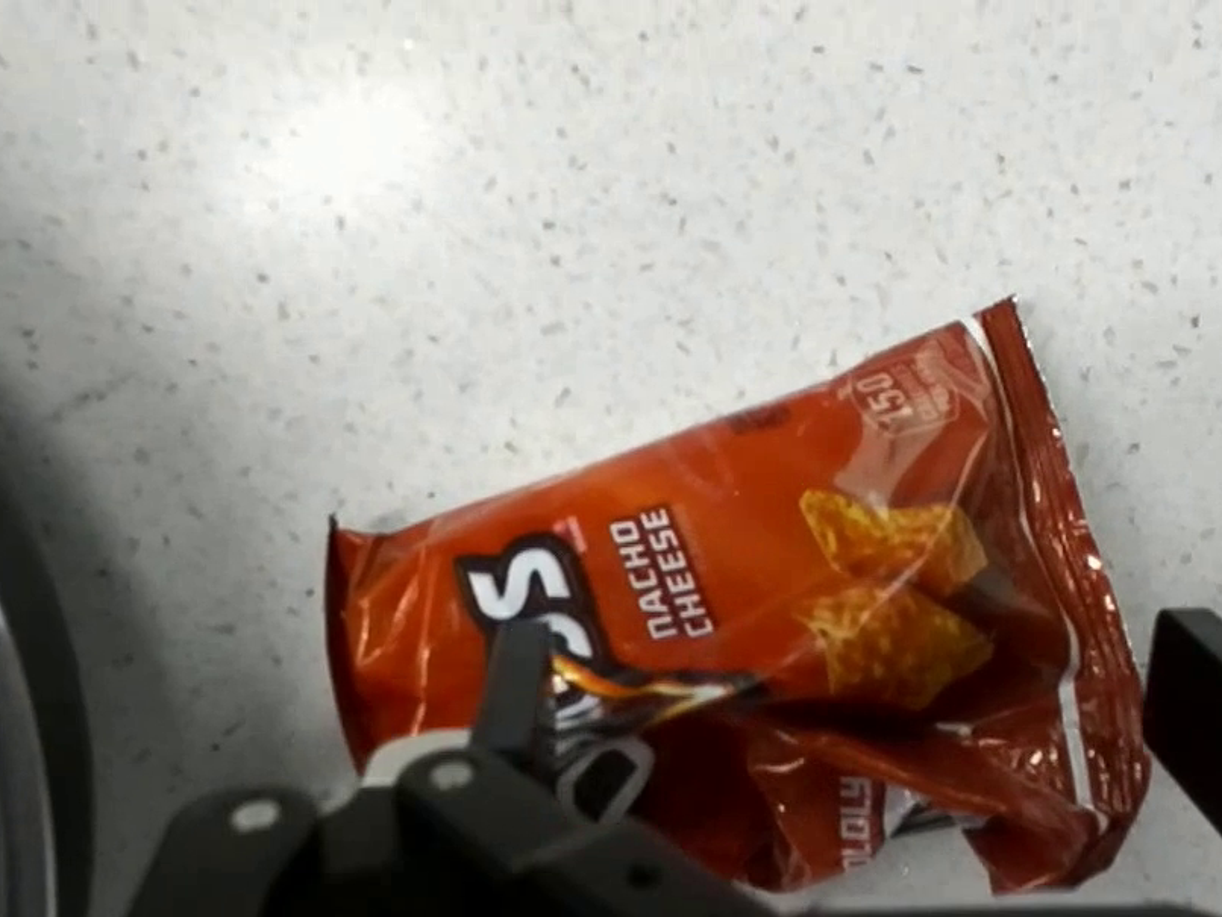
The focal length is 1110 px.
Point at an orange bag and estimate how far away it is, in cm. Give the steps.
Location: (811, 573)
Edge pixels: (655, 442), (803, 882)
Span in pixels = sqrt((803 - 655)**2 + (882 - 442)**2) = 464 px
True span ~ 8.7 cm
Distance from the camera = focal length * true span / span in pixels = 1110 * 8.7 / 464 = 20.8 cm
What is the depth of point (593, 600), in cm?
20.0
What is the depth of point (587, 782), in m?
0.186
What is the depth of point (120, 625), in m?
0.221
